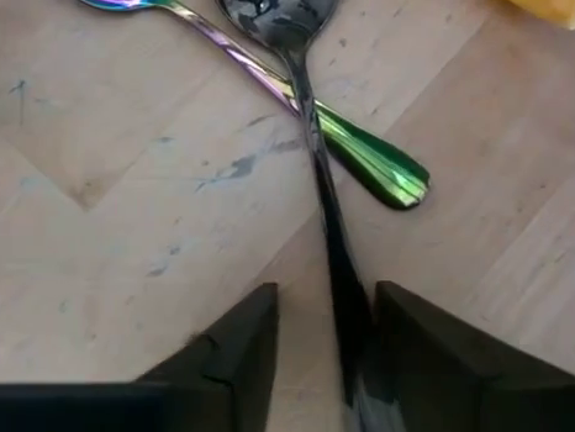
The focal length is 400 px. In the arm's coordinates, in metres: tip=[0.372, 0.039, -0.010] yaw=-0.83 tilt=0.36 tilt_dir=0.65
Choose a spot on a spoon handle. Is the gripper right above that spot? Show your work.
Spoon handle: pixel (327, 210)
Going straight down, the gripper lands at: (322, 294)
Offset right in the image ≈ 0.000 m
Offset up in the image ≈ 0.023 m
Image right, in the arm's axes = (cos(yaw), sin(yaw)) = (cos(-0.83), sin(-0.83)) = (0.675, -0.738)
Image up, in the arm's axes = (-sin(yaw), cos(yaw)) = (0.738, 0.675)
Move = offset right * image right + offset up * image up = 0.000 * (0.675, -0.738) + 0.023 * (0.738, 0.675) = (0.017, 0.016) m
Target = tip + move = (0.372, 0.039) + (0.017, 0.016) = (0.389, 0.055) m
Length of the move = sqrt(0.017^2 + 0.016^2) = 0.023 m
Lined up (within 0.02 m)? 0.023 >= 0.02, so no
